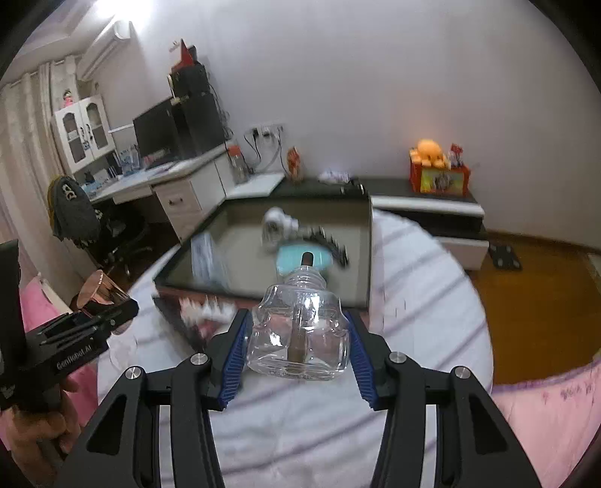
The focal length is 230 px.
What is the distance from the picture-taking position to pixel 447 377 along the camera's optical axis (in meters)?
0.064

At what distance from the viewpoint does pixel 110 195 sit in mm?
1267

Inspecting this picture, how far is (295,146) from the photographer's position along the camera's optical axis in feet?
4.329

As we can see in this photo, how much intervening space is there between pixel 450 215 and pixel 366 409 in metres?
1.106

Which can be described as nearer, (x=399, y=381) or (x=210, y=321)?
(x=399, y=381)

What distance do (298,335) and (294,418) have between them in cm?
13.1

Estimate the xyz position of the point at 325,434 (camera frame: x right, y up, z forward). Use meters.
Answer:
(0.025, -0.153, 0.156)

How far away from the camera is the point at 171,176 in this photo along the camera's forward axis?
3.398 feet

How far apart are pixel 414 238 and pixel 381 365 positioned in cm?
31.1

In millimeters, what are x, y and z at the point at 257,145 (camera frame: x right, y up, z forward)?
(-247, 725, 1364)

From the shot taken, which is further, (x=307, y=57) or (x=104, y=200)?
(x=104, y=200)

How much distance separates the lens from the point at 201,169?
44.27 inches

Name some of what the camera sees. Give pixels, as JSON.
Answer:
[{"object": "dark box", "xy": [366, 259]}]

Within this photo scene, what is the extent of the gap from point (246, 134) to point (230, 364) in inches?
60.63

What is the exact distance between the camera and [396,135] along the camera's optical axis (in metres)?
1.103

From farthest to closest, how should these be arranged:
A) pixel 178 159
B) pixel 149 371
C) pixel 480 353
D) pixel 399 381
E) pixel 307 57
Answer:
pixel 178 159
pixel 307 57
pixel 149 371
pixel 480 353
pixel 399 381

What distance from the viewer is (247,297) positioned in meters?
0.231

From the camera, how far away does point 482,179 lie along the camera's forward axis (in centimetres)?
105.2
